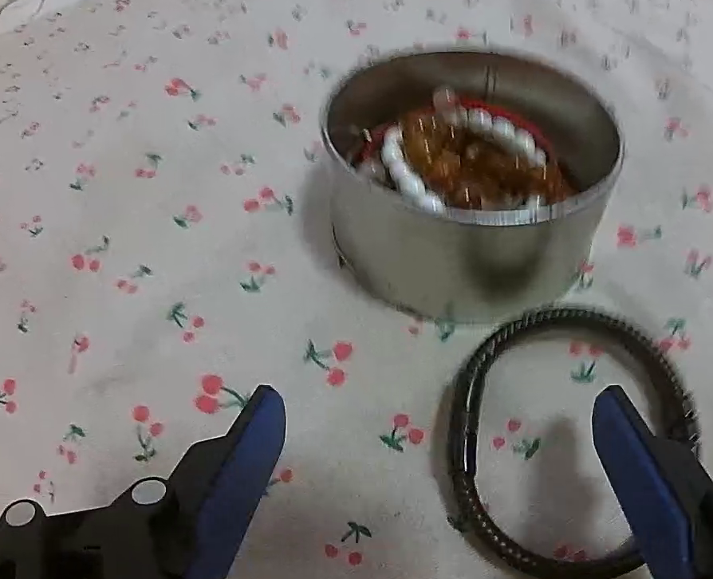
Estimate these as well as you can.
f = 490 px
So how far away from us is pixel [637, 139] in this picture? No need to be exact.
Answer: 0.19 m
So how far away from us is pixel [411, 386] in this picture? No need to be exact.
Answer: 0.14 m
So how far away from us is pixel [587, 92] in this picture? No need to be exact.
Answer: 0.15 m
